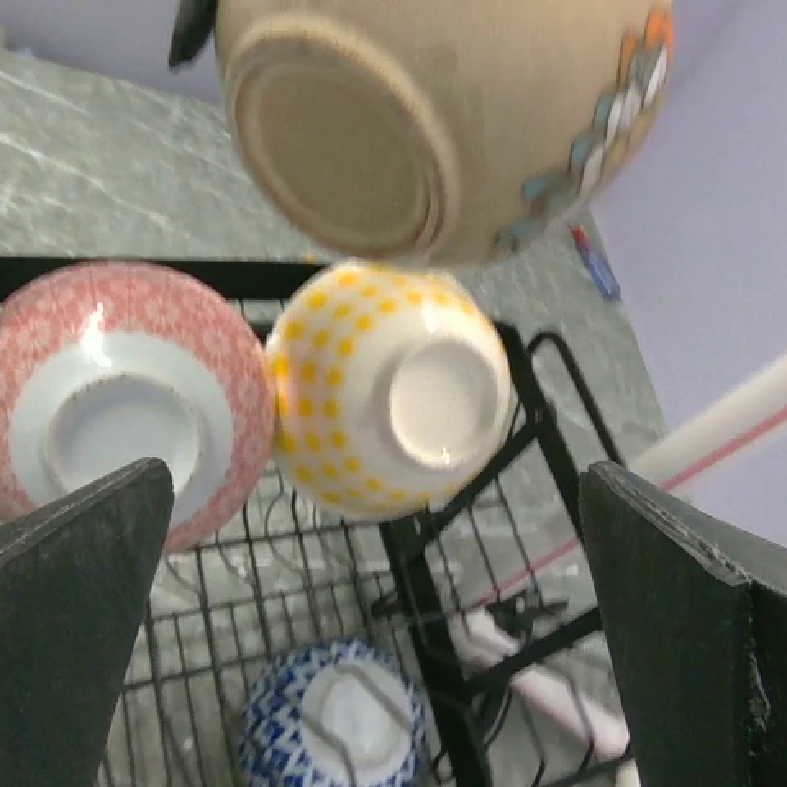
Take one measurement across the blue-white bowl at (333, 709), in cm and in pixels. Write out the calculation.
Actual size ≈ 10.7 cm
Edges: (243, 713), (423, 713)
Size in the image = 423 − 243 = 180 px
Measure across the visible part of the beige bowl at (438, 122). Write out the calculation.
Actual size ≈ 9.8 cm
Edges: (232, 132), (646, 132)
Size in the image = 646 − 232 = 414 px
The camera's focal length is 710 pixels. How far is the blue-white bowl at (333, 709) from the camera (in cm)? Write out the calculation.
Distance = focal length × actual size ÷ size in the image = 710 × 10.7 ÷ 180 = 42.2 cm
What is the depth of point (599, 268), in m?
0.861
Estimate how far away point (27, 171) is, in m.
0.619
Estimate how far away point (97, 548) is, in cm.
11.7
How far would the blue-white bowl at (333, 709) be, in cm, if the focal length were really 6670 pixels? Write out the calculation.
Distance = focal length × actual size ÷ size in the image = 6670 × 10.7 ÷ 180 = 396.5 cm
